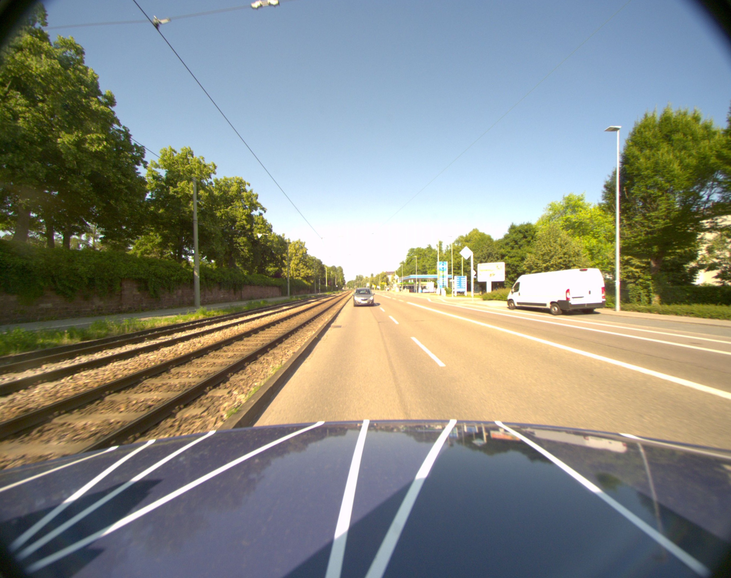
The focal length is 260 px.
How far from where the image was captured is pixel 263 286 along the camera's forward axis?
35588mm

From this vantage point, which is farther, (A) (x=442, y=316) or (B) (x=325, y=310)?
(B) (x=325, y=310)

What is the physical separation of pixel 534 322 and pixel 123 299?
70.4ft

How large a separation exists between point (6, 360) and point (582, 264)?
3636 centimetres

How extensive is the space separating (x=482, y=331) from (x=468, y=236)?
61.0 meters

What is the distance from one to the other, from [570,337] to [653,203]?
13.1 metres

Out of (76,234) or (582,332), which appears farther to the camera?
(76,234)

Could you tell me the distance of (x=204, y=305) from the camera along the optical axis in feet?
70.8

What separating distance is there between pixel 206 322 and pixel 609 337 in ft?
54.2

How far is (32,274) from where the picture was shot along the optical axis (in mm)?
10447

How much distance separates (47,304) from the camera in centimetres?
1120

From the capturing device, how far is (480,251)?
1684 inches

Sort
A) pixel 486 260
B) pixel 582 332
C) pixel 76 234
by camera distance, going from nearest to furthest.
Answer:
pixel 582 332
pixel 76 234
pixel 486 260

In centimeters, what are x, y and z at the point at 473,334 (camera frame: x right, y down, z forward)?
(365, 145, 877)

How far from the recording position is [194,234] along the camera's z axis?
2439 cm

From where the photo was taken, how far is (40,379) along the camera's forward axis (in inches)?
202

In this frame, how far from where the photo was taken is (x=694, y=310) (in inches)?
467

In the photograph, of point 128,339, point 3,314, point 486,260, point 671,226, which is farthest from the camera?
point 486,260

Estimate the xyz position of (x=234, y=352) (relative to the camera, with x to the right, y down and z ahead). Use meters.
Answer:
(-3.70, 1.69, 7.17)

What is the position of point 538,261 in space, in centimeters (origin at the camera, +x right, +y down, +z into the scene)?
(1856, -326, 2778)

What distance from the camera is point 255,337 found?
363 inches

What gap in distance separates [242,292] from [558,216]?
50.3 m

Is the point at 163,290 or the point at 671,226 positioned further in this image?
the point at 163,290
